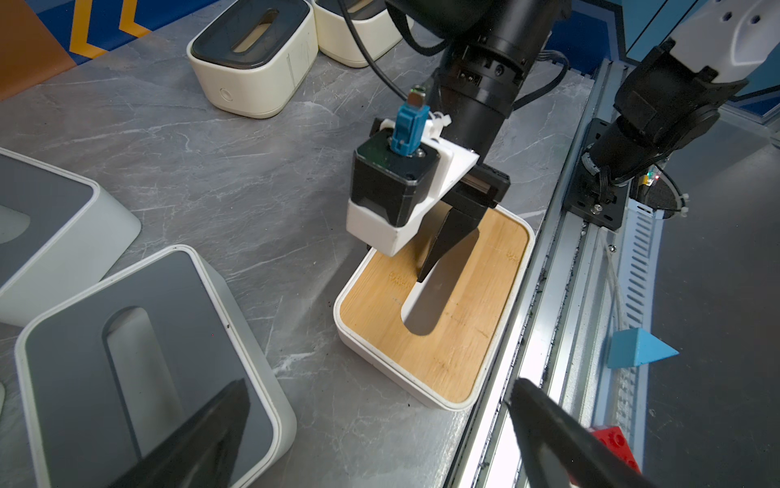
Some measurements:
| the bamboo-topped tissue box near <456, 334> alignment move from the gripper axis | right by 5.8 centimeters, then down by 6.9 centimeters |
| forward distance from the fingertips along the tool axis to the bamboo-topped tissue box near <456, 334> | 9.6 centimeters |
